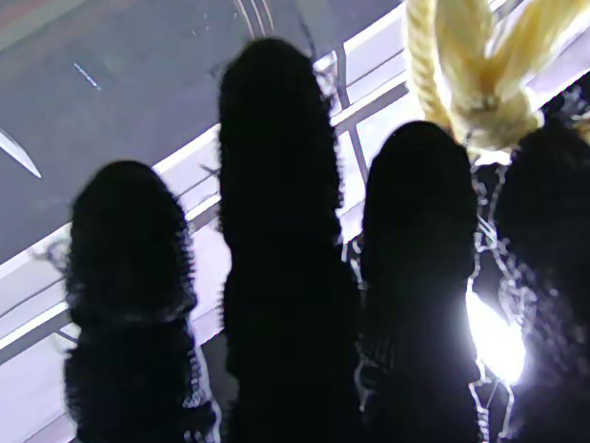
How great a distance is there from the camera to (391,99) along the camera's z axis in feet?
2.190

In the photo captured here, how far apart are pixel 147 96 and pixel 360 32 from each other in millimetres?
232

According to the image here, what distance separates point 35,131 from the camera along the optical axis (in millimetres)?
474

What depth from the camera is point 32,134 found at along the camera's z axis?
474 millimetres

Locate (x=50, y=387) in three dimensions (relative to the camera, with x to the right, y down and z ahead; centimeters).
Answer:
(-31.5, 21.7, 72.3)

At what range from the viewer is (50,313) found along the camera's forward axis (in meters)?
0.633

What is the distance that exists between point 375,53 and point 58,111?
33.1 cm

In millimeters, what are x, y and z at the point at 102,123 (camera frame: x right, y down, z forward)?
(-171, -88, 500)

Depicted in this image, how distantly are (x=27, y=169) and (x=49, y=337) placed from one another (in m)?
0.253

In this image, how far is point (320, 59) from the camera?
22.16 inches

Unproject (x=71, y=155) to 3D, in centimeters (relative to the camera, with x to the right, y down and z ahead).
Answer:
(-20.0, -6.0, 50.5)

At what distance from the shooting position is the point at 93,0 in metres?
0.427

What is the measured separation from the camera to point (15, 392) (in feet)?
2.280

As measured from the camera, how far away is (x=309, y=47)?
1.795 ft

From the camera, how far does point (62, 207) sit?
54.0cm
